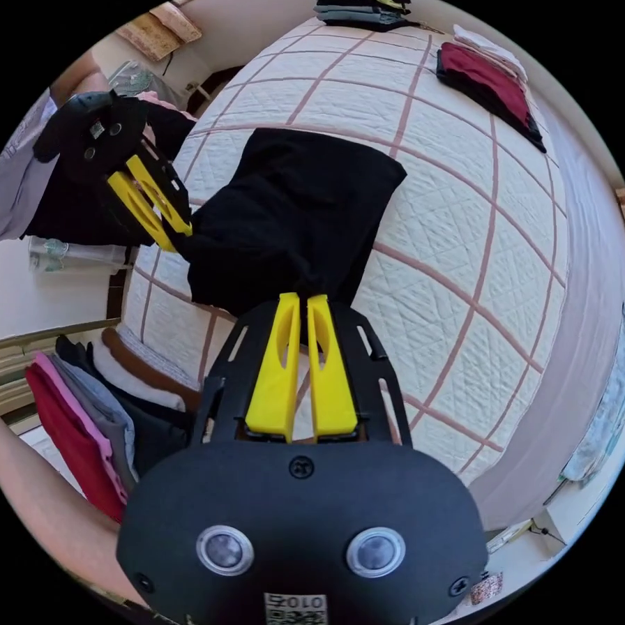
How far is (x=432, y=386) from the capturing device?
28.6 centimetres

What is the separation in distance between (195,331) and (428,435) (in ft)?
1.676

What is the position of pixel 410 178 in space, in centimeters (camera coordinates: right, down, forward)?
(16.7, -22.8, 26.4)

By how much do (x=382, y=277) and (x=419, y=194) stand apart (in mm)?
162

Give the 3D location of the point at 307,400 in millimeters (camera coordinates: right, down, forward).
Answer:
(-9, 151, 314)

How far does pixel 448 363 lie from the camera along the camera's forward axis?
11.03 inches

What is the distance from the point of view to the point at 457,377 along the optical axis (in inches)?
10.94

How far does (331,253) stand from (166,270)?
367 mm

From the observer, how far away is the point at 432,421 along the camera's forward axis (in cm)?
28.8

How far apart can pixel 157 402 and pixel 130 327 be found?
297mm

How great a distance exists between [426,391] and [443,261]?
22.1cm

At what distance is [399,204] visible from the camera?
27.4 centimetres

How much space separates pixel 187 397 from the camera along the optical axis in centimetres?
31.8

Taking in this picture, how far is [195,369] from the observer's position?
1.201 ft

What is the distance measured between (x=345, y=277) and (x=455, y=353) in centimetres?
22.9

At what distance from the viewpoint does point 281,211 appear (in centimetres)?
27.5

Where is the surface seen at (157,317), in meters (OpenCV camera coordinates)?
(-0.366, 0.008, 0.375)

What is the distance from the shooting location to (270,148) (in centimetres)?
26.5
